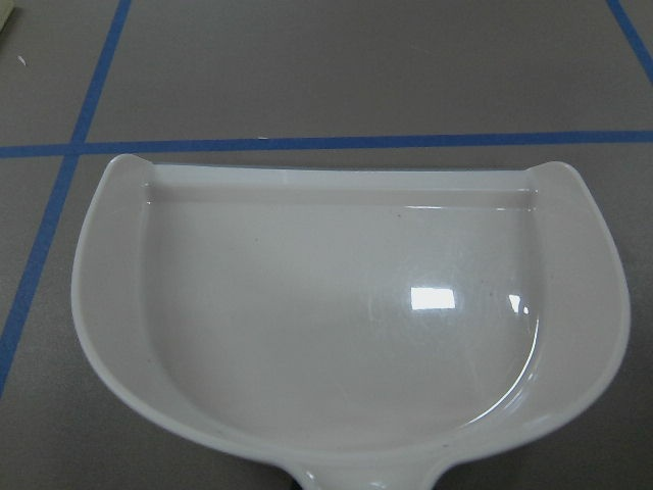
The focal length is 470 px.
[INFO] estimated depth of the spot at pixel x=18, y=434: 218 millimeters
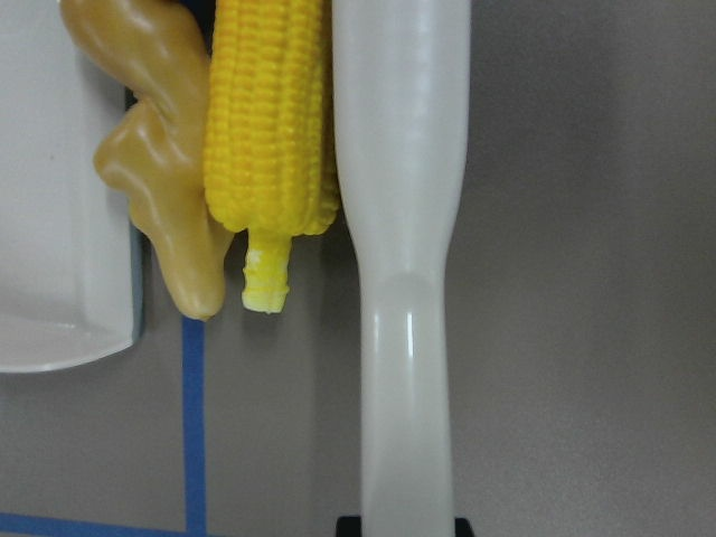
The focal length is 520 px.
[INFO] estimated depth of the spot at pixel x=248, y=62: 166 millimeters
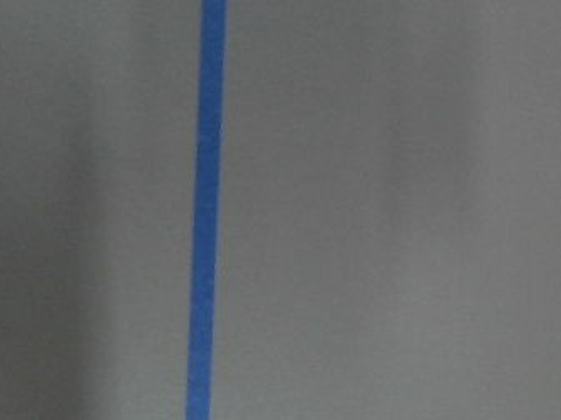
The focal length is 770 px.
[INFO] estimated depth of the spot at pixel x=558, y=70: 329 millimeters
